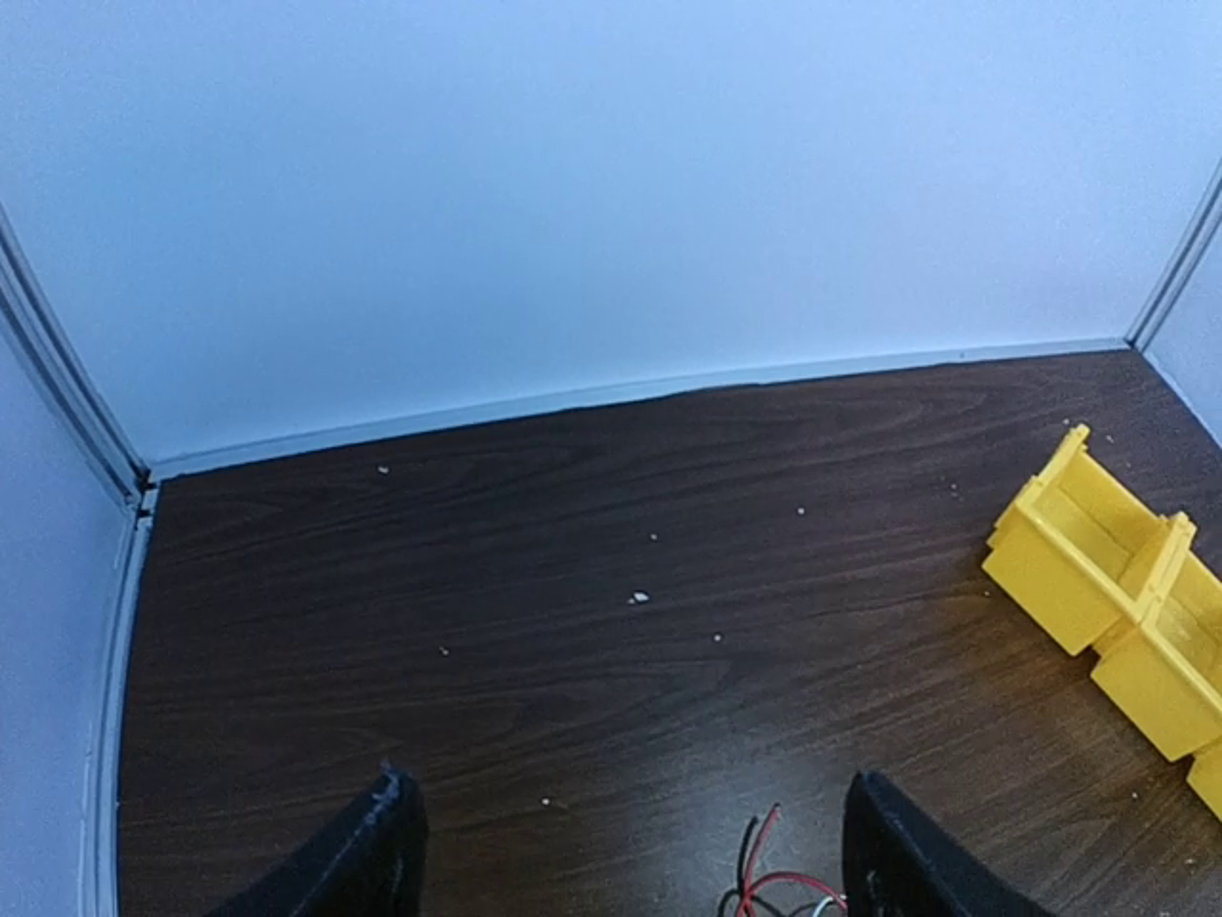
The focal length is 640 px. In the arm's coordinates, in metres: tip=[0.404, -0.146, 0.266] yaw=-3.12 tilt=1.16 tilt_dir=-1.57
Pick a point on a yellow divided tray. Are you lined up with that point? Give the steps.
Yellow divided tray: at (1083, 591)
Where the gripper would land, going straight down: (604, 910)
Offset right in the image ≈ 0.311 m
Offset up in the image ≈ 0.159 m
Image right, in the arm's axes = (cos(yaw), sin(yaw)) = (cos(-3.12), sin(-3.12)) = (-1.000, -0.022)
Image up, in the arm's axes = (-sin(yaw), cos(yaw)) = (0.022, -1.000)
Move = offset right · image right + offset up · image up = 0.311 · (-1.000, -0.022) + 0.159 · (0.022, -1.000) = (-0.308, -0.166) m
New position = tip + move = (0.404, -0.146) + (-0.308, -0.166) = (0.096, -0.312) m
Length of the move = √((-0.308)² + (-0.166)²) = 0.350 m
Lined up (within 0.02 m)? 0.350 ≥ 0.02, so no
